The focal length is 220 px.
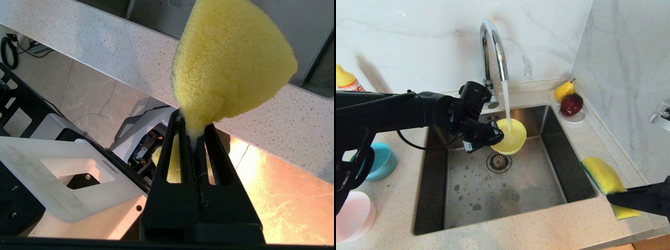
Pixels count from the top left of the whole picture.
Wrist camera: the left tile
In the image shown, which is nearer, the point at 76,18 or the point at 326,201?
the point at 76,18

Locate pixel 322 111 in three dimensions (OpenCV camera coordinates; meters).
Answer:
(0.206, -0.018, 0.293)

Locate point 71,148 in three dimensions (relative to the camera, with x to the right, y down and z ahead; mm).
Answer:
(-161, 40, 375)

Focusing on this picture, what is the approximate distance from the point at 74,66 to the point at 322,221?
5.546 ft

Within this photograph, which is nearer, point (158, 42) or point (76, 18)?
point (158, 42)

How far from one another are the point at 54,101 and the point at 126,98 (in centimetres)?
60.1

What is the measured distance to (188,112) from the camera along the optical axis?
11.9 centimetres

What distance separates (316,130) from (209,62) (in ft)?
0.869

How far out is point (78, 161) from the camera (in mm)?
376

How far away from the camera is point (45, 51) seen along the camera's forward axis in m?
1.584

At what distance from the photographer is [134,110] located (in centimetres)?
138.3

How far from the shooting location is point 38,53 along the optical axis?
160.8cm

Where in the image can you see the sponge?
[230, 62]

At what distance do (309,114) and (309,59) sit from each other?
0.759 feet

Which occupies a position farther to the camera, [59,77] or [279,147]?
[59,77]

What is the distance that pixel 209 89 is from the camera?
11.2 centimetres

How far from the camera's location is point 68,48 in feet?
1.416

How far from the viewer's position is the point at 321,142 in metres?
0.299
